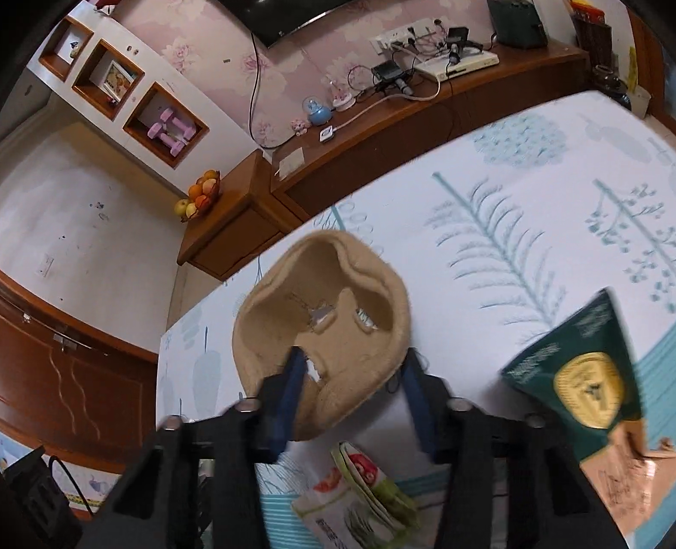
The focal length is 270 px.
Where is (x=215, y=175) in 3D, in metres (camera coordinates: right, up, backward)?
(-0.617, 0.507, -1.171)

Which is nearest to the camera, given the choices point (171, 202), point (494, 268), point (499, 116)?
point (494, 268)

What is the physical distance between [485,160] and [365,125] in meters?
0.94

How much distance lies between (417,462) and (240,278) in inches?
8.39

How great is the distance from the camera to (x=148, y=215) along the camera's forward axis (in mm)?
2066

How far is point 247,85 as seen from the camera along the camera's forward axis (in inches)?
41.66

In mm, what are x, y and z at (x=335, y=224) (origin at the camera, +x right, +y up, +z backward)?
(-2, 38, -197)

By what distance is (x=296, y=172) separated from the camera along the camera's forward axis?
1036 millimetres

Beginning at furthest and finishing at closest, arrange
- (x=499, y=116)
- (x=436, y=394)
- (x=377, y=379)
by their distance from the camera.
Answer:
(x=499, y=116) > (x=377, y=379) > (x=436, y=394)

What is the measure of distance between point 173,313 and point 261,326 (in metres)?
2.29

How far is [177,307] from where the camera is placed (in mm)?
1916

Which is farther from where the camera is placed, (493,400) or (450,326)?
(450,326)

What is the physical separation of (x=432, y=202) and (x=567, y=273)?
0.09m

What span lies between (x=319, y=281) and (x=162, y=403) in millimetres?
257

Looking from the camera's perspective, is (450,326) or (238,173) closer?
(450,326)

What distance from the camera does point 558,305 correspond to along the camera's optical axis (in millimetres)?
93

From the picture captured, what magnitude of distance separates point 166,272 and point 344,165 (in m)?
2.04

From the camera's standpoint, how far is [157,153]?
1.16 meters

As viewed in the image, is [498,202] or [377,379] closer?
[377,379]

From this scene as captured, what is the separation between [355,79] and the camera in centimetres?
110.0

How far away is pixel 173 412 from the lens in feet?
0.70

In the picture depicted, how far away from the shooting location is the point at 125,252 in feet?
5.85

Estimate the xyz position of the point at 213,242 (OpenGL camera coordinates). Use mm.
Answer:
(-545, 143, -1065)
